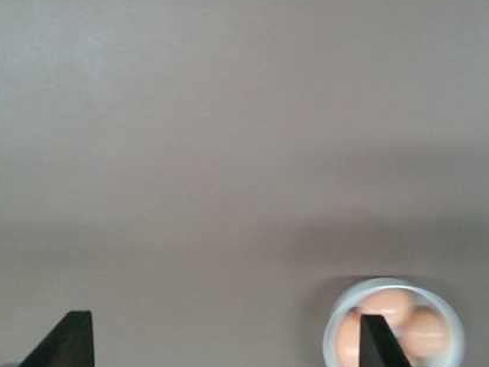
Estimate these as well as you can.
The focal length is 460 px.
Work out how far left or right the egg @ <392, 302> is from the claw.
a: right: 13.0 centimeters b: left: 13.0 centimeters
a
Along the gripper's forward direction, how far do the fingertips have left to the egg @ <392, 302>?
a: 40.0 centimeters b: 22.8 centimeters
b
